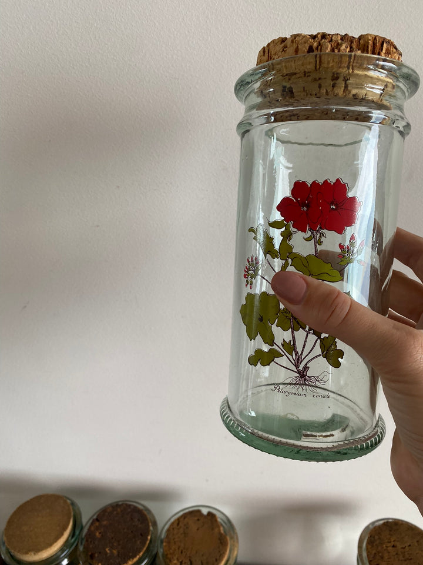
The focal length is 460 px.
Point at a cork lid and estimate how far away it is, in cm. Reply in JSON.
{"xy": [328, 45], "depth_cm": 21.1}
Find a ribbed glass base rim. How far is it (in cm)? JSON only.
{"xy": [299, 449], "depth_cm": 23.6}
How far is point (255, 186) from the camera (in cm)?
25.2
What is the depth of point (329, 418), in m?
0.250
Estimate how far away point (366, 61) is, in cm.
20.9
